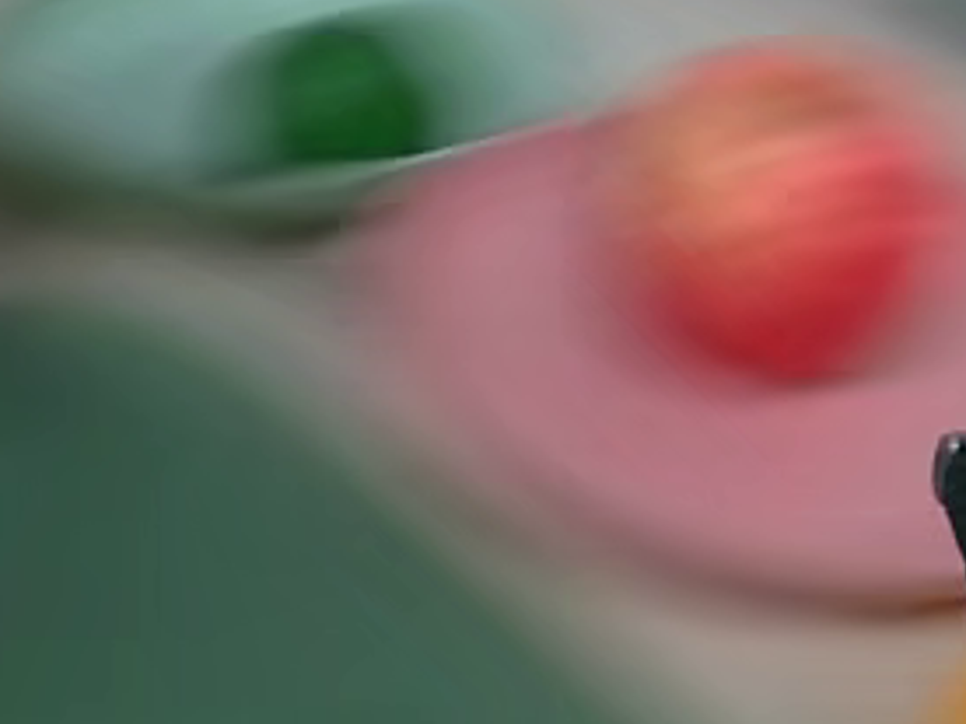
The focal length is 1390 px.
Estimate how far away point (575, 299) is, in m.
0.36
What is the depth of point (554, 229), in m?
0.39
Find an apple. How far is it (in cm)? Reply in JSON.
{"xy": [785, 173], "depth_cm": 31.3}
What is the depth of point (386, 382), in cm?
32.9
